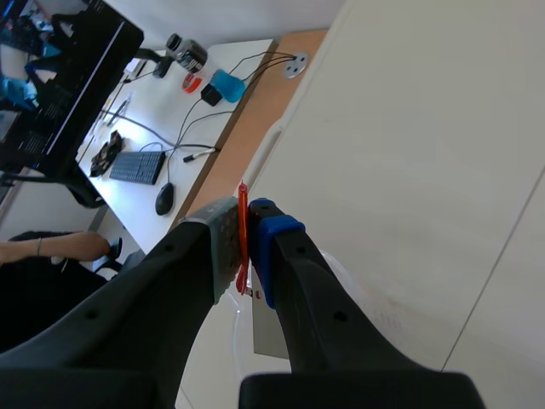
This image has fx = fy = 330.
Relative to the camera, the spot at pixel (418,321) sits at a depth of 0.233m.
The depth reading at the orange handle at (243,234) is 0.124m.
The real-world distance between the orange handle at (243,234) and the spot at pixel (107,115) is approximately 1.858m.
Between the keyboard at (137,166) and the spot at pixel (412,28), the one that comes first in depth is the spot at pixel (412,28).
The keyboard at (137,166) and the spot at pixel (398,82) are 1.054m apart.
